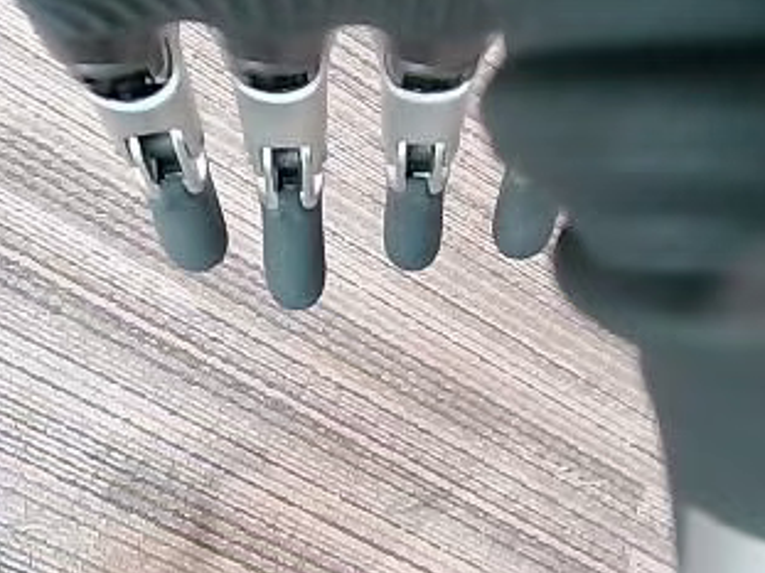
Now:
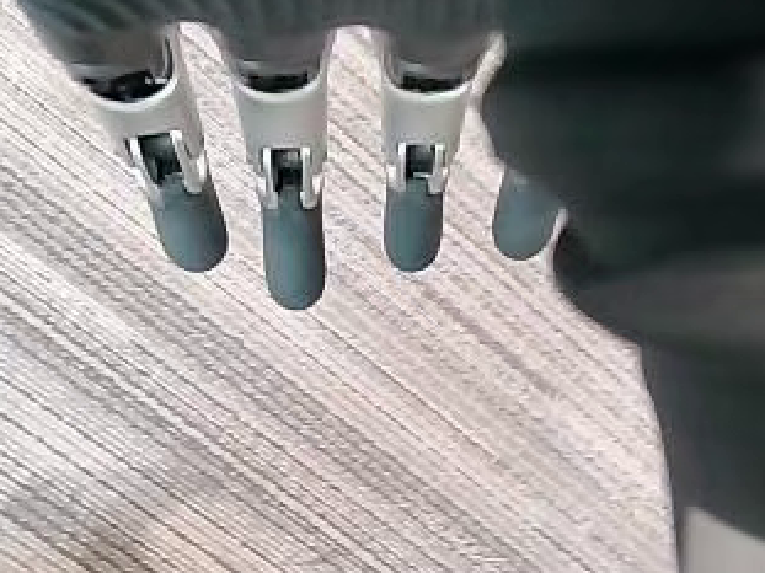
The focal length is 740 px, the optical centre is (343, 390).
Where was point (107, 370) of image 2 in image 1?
[179, 341]
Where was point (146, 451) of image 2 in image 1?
[233, 418]
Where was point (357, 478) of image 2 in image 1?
[446, 418]
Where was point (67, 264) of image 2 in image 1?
[121, 237]
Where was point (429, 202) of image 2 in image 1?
on the gripper
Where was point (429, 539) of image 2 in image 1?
[527, 470]
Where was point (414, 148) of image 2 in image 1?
on the gripper
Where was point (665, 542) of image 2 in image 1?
out of view
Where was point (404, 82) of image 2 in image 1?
on the gripper
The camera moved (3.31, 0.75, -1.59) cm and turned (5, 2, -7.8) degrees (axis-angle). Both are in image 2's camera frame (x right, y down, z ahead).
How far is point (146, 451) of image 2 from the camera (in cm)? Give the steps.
In image 1: (233, 418)
Lens distortion: small
Without the rotation = (233, 418) rotated by (-5, -2, 7.8) degrees = (198, 466)
Disparity in x = 198 - 146 = 52 px
Pixels from centre = 198 - 343 = -145 px
Depth = (focal length · move right - pixels from centre · move ahead) / disparity = (740 · 3.31 - (-145) · (-1.59)) / 52 = (2449.4 - 230.55) / 52 = 2218.85 / 52 = 42.7 cm
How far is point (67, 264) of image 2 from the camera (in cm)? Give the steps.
In image 1: (121, 237)
Lens distortion: small
Without the rotation = (121, 237) rotated by (-5, -2, 7.8) degrees = (115, 272)
Disparity in x = 115 - 67 = 48 px
Pixels from centre = 115 - 343 = -228 px
Depth = (focal length · move right - pixels from centre · move ahead) / disparity = (740 · 3.31 - (-228) · (-1.59)) / 48 = (2449.4 - 362.52) / 48 = 2086.88 / 48 = 43.5 cm
